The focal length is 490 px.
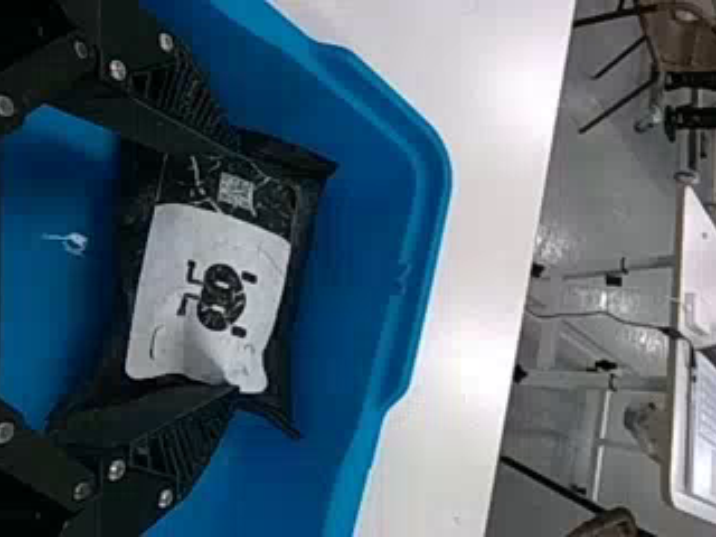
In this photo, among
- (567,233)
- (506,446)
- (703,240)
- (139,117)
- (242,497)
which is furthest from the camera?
(567,233)

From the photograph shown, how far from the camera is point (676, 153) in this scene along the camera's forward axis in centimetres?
294.0

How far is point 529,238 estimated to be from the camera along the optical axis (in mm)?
402

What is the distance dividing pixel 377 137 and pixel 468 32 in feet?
0.722

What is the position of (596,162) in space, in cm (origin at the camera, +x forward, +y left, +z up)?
(222.5, -114.5, 51.2)

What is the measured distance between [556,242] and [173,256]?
1.965 meters

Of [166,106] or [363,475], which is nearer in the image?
[166,106]

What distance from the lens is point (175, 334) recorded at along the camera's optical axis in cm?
19.0

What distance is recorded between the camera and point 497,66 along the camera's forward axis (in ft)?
1.300

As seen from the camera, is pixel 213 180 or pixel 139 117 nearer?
pixel 139 117

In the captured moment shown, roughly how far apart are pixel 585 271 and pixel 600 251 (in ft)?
4.145

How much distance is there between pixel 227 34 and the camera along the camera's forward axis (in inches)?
7.09

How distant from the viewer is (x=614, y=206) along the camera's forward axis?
230.2 centimetres

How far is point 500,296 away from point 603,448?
2.014 meters

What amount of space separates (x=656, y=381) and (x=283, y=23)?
3.200 feet

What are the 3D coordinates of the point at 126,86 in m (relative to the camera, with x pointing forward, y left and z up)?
(0.129, 0.058, 0.046)

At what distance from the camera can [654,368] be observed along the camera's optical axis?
7.661 feet

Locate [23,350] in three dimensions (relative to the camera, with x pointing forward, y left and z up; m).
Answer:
(0.191, 0.123, -0.030)

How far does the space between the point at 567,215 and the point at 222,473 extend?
81.08 inches

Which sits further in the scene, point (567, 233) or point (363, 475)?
point (567, 233)

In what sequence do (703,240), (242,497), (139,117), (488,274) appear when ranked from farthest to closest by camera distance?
(703,240) > (488,274) > (242,497) > (139,117)

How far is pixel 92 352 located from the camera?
0.206 meters

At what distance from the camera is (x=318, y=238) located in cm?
25.9
